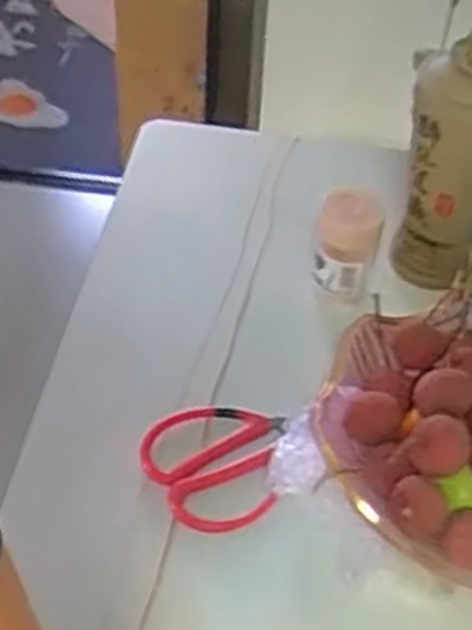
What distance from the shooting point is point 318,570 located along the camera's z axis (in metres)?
0.600

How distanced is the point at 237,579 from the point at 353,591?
74mm

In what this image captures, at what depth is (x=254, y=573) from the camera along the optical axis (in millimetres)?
603

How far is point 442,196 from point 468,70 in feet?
0.316

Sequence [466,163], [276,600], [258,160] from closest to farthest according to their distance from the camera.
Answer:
[276,600], [466,163], [258,160]

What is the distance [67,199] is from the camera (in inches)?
74.87

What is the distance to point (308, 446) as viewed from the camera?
0.613m

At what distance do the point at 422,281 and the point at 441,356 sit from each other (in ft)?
0.465

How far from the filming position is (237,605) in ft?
1.956

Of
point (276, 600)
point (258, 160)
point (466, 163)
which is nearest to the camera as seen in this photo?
point (276, 600)

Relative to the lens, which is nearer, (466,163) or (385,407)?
(385,407)

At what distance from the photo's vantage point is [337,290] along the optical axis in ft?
2.491

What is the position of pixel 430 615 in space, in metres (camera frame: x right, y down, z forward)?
(0.120, 0.186, 0.579)

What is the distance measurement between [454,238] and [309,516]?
10.33 inches

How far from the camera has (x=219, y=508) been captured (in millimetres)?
619

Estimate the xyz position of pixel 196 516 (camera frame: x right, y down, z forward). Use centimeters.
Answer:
(-2.5, 13.1, 61.9)

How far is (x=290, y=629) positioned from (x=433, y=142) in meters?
0.354

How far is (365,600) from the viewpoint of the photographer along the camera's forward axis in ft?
1.936

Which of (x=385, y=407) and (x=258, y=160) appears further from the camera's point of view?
(x=258, y=160)

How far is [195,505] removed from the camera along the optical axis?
625 mm

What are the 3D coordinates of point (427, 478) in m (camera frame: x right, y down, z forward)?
(0.117, 0.100, 0.578)

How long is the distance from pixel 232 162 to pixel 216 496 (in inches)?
14.78

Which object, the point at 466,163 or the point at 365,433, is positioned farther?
the point at 466,163
